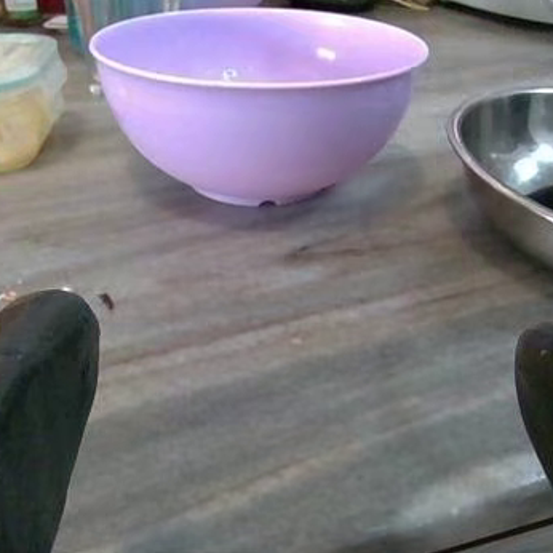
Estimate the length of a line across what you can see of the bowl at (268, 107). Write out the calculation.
True span ~ 11.4 cm
Edges: (111, 107), (406, 107)
Span in pixels = 406 - 111 = 295 px
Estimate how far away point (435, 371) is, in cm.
19.1
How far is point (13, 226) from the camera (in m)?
0.265
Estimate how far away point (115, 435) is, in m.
0.170
